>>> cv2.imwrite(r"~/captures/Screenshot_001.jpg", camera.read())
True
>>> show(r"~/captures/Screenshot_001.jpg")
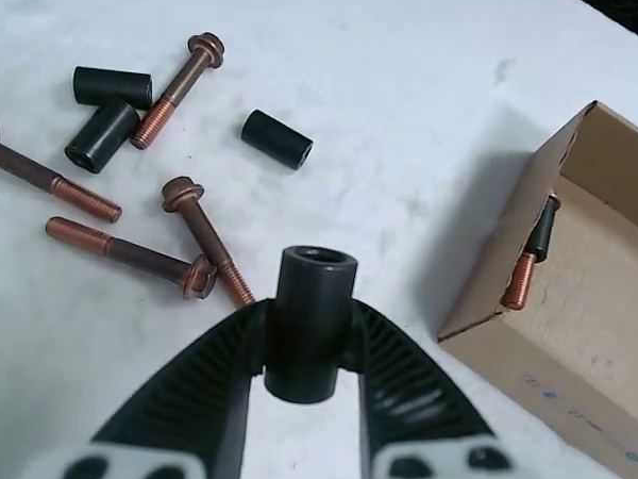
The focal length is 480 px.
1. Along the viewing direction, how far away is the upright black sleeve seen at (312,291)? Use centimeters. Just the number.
10.9
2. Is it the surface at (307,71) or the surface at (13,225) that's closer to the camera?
surface at (13,225)
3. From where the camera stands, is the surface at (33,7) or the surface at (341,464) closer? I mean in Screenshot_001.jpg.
surface at (341,464)
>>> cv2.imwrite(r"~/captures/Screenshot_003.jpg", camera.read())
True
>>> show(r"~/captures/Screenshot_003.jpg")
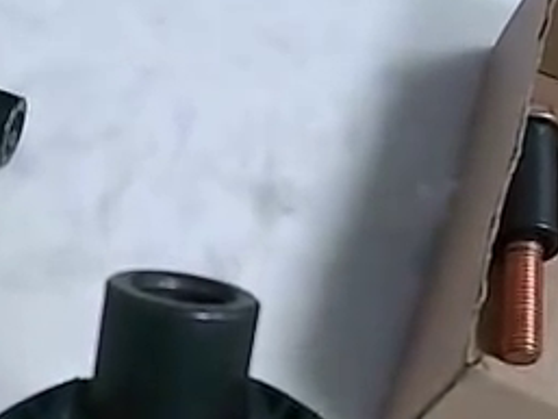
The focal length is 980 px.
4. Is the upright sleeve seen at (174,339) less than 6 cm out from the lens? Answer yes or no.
No.
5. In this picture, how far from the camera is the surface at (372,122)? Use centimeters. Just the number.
26.9
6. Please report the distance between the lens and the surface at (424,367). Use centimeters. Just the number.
20.2
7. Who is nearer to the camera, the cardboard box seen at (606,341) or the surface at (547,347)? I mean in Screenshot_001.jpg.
surface at (547,347)
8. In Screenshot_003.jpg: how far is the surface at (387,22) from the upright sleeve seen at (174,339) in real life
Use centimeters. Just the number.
20.0
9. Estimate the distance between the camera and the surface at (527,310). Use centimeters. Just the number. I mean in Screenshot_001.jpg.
24.3
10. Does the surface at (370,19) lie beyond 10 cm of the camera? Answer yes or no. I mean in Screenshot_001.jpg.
Yes.
